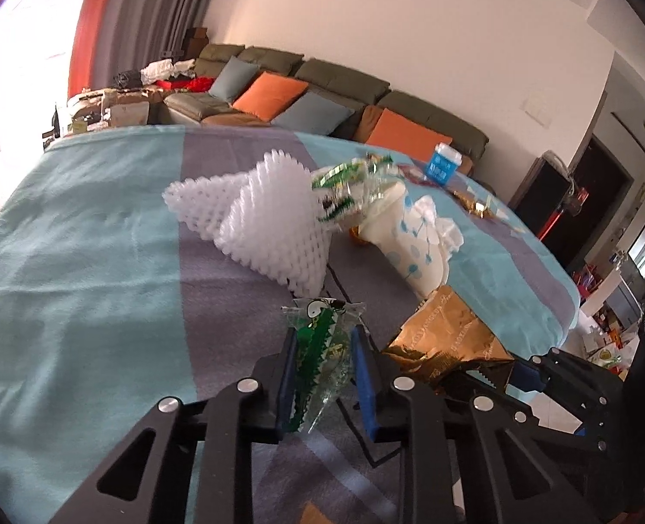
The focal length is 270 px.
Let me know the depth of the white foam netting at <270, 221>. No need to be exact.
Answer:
16 cm
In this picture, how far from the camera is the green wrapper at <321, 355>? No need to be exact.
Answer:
12 cm
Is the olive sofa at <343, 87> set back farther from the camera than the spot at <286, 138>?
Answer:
Yes
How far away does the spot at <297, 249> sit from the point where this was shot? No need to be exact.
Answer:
17 cm
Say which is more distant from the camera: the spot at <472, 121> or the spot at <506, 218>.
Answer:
The spot at <472, 121>
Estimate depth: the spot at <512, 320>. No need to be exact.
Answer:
23 cm
